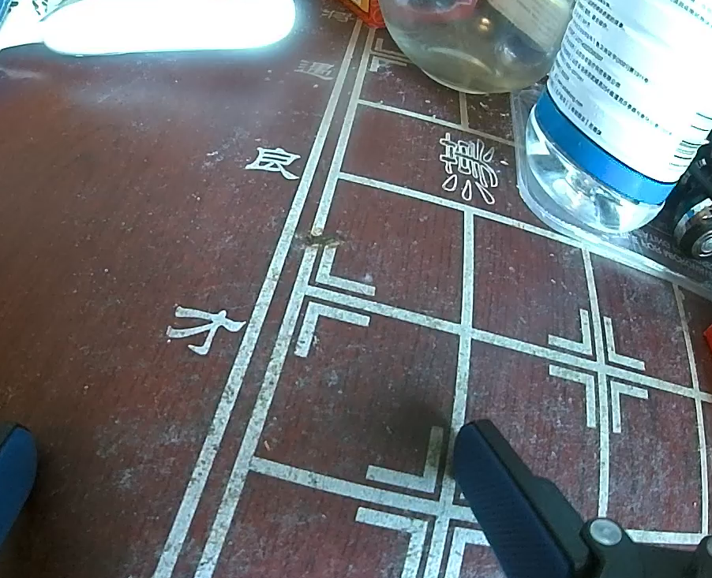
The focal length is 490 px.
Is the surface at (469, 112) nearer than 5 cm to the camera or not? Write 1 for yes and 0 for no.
0

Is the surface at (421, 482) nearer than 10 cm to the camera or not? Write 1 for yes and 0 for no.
1

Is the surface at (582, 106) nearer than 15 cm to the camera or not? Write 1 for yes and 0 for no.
1

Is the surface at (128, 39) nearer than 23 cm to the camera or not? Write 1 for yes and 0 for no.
1

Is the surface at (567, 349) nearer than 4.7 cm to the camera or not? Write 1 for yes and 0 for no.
0

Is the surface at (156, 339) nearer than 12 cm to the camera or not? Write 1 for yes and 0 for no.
1

